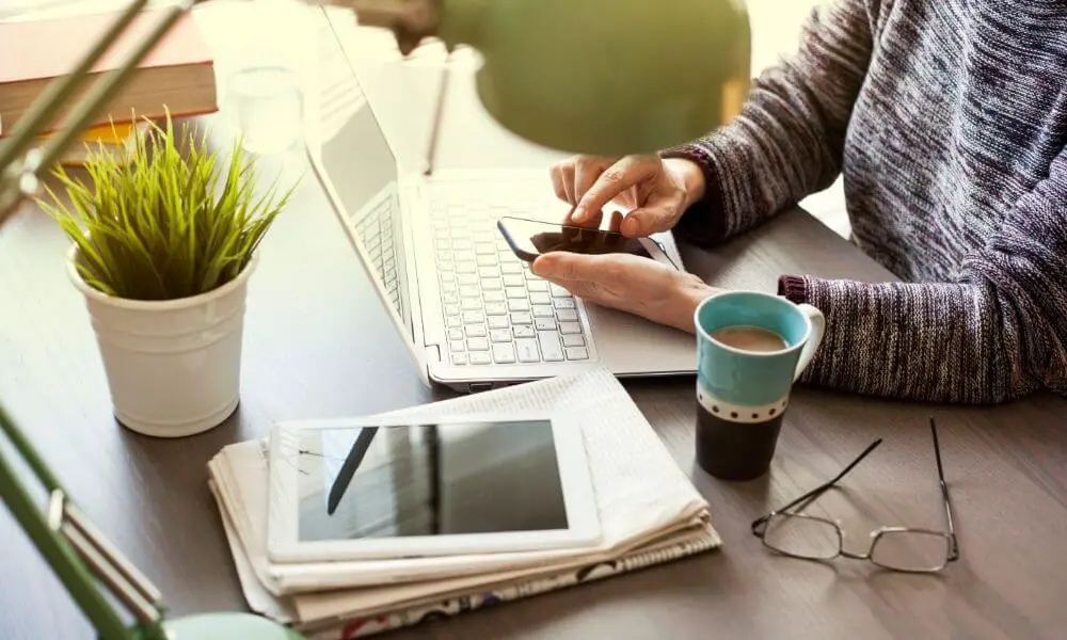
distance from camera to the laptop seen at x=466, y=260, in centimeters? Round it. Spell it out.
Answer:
One hundred fifty-one centimetres
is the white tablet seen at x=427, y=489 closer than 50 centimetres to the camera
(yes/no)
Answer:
No
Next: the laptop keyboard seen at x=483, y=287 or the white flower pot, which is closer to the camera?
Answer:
The white flower pot
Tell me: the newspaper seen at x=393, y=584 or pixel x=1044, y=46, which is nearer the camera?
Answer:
The newspaper seen at x=393, y=584
